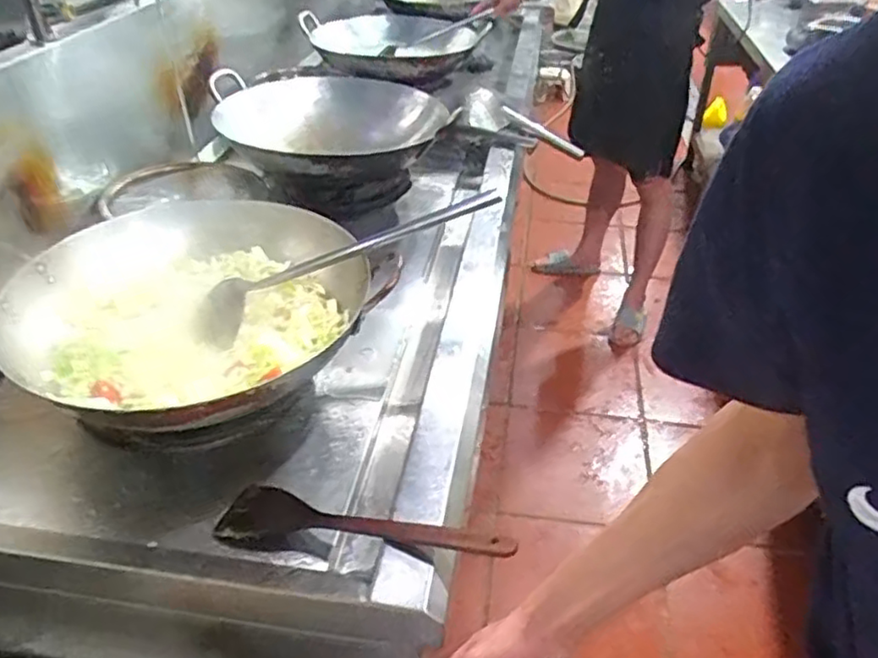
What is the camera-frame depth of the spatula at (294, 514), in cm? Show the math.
Opposite edges: (217, 522), (516, 541)
Real size parallel to the image plane ≈ 34.3 cm
Size in pixels = sqrt((516 - 217)^2 + (541 - 522)^2) = 300 px
Focal length ≈ 670 px
Distance = focal length * real size / size in pixels = 670 * 34.3 / 300 = 76.6 cm
